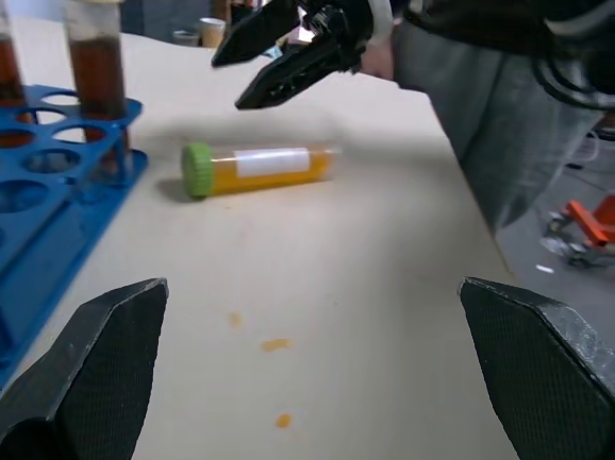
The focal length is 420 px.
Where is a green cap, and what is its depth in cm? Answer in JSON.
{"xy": [197, 154], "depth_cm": 26.1}
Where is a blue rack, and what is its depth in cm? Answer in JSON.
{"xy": [17, 228], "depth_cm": 16.1}
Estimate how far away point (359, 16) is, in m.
0.272
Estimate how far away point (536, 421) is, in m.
0.071
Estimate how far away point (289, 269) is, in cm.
23.1
